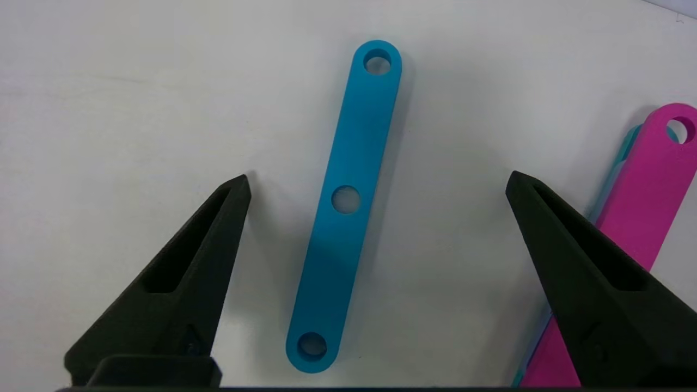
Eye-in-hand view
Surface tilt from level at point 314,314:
2°
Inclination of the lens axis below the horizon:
83°
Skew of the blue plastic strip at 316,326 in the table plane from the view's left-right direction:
77°
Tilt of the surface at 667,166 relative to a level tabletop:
1°
